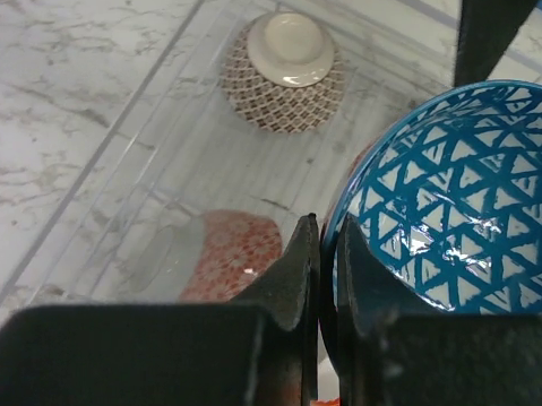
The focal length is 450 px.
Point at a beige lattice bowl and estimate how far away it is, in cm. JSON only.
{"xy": [285, 78], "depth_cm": 36.1}
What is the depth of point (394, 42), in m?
0.48
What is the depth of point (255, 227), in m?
0.28
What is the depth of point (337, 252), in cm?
11.0
